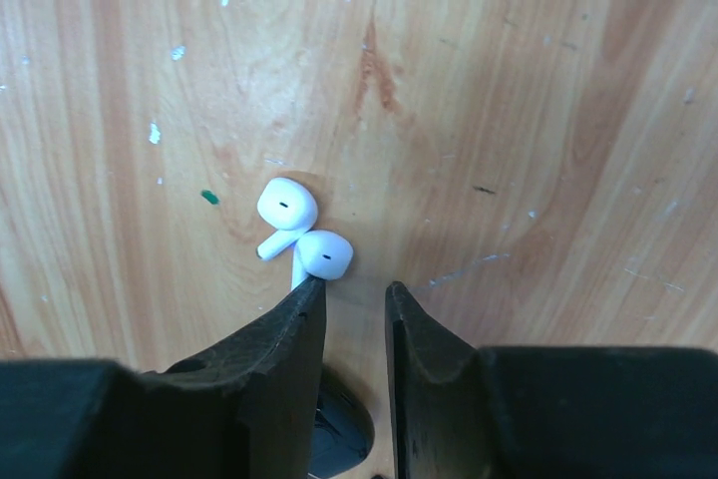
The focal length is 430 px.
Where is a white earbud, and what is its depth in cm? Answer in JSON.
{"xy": [288, 212], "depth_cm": 13.4}
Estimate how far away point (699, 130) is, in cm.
11.7
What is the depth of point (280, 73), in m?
0.121
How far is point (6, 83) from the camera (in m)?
0.129
